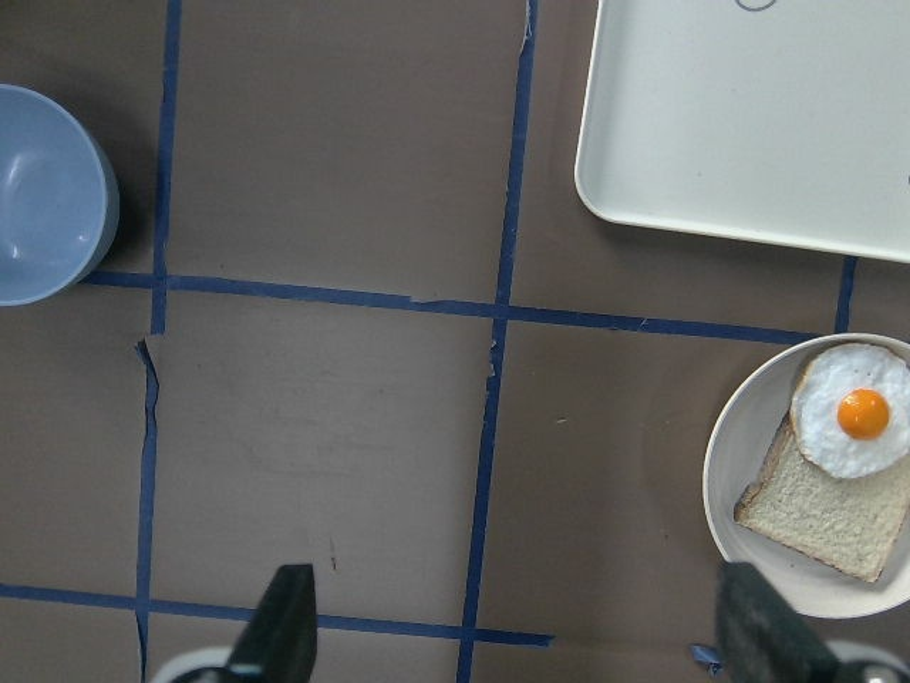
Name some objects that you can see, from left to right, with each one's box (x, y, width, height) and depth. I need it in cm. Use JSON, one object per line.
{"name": "blue bowl", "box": [0, 84, 119, 222], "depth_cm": 45.0}
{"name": "white tray", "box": [576, 0, 334, 262], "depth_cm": 45.1}
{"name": "white plate", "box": [702, 333, 208, 285], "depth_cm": 46.8}
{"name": "bread slice", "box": [734, 417, 176, 165], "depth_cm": 45.9}
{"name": "fried egg", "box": [791, 343, 119, 135], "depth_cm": 43.7}

